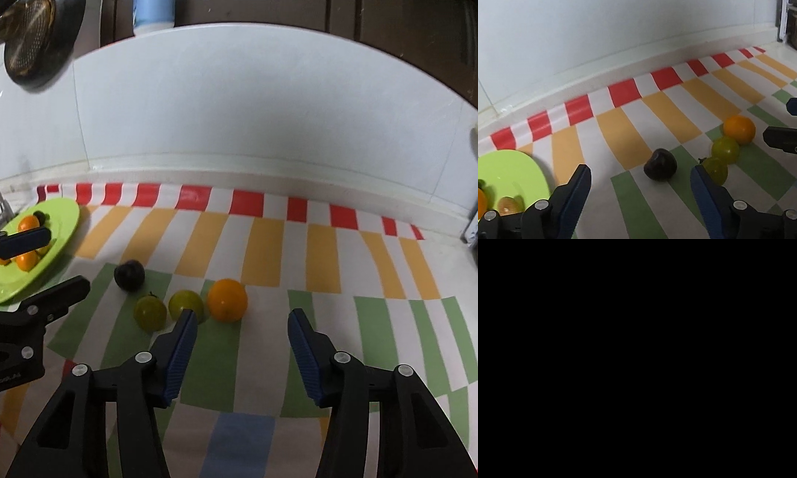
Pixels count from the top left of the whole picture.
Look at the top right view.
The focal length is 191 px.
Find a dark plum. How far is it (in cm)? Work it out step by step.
Position in the image: (660, 164)
Opposite edges: (652, 179), (671, 152)
Size in the image = sqrt((671 - 652)**2 + (179 - 152)**2) = 33 px
Real size ~ 3.0 cm
Distance from the camera = focal length * real size / size in the image = 191 * 3.0 / 33 = 17.4 cm
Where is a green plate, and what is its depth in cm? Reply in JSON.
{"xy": [497, 166], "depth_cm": 19.4}
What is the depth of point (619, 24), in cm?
26.1
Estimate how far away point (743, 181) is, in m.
0.157
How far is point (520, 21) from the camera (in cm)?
19.2
